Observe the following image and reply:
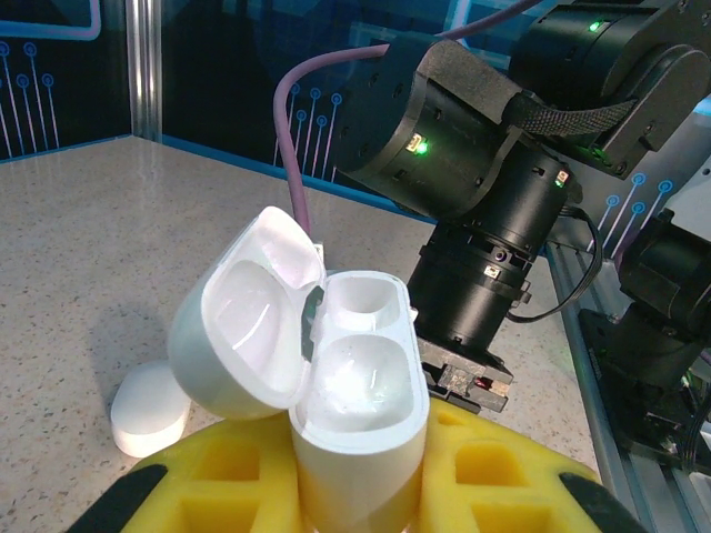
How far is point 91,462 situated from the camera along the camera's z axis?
235mm

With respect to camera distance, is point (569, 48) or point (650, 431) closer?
point (569, 48)

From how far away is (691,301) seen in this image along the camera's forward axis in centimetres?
31.3

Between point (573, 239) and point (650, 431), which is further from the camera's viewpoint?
point (573, 239)

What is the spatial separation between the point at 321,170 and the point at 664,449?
596 mm

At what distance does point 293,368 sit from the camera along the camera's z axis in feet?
0.215

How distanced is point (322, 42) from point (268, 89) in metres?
0.120

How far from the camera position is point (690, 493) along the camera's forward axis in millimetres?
298

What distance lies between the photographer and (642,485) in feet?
0.971

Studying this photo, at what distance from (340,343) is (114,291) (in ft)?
1.161

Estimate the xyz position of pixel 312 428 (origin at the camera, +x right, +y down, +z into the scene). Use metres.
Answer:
(-0.006, 0.023, 0.060)

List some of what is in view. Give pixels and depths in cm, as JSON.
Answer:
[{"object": "charging case", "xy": [361, 439], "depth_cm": 5.9}]

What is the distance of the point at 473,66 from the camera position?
0.175m

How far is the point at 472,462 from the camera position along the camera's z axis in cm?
6.8

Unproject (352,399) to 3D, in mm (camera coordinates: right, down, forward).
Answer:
(0, 21, 67)

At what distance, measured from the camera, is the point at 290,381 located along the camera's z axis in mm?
62

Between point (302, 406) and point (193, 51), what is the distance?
2.644 ft
